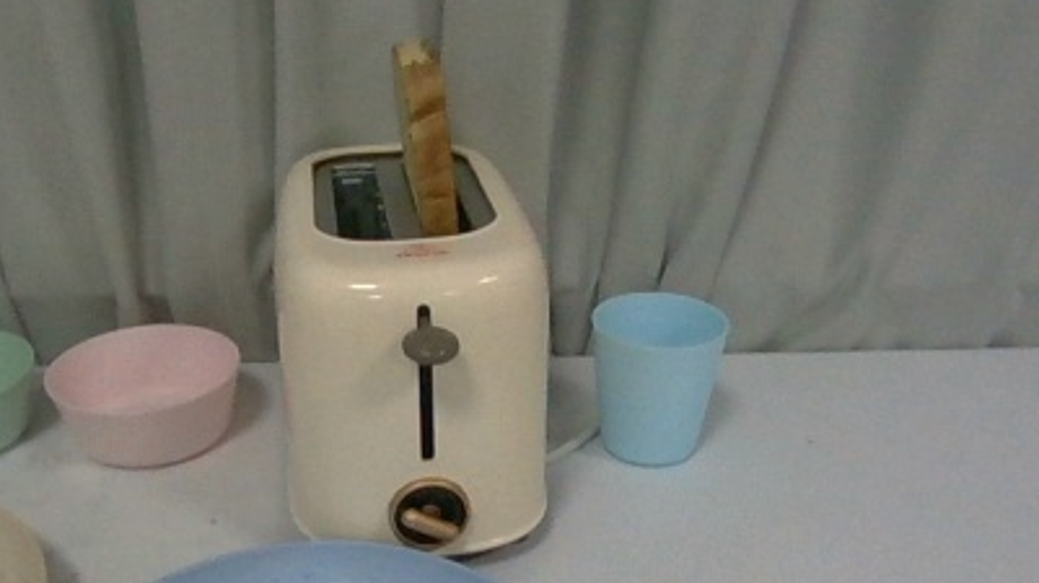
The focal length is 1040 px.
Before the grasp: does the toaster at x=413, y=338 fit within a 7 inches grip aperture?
yes
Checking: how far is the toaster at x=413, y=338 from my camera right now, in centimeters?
45.1 centimeters
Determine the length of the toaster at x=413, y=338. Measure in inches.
7.4 inches
